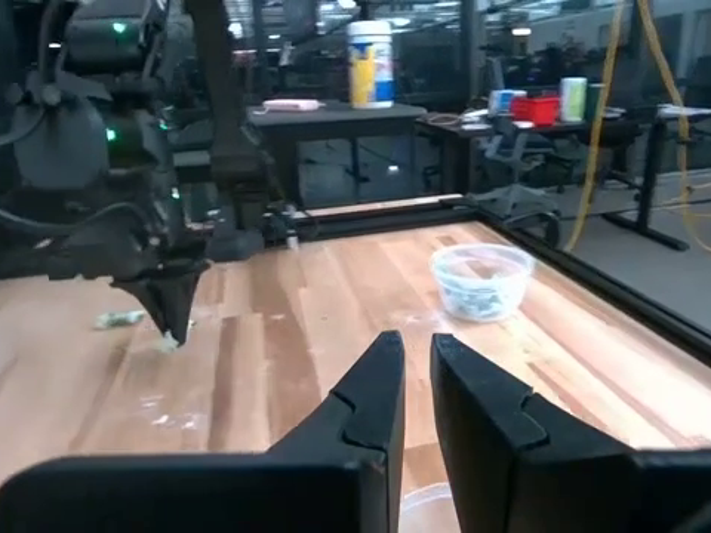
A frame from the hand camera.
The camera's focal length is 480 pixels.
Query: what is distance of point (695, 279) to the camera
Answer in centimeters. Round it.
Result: approximately 245 cm
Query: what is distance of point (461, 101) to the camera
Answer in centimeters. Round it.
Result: approximately 335 cm
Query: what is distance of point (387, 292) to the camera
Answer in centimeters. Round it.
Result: approximately 57 cm
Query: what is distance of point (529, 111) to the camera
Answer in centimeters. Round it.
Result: approximately 257 cm
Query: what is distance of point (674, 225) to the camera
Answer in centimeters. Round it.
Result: approximately 308 cm
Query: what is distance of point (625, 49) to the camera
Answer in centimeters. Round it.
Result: approximately 342 cm
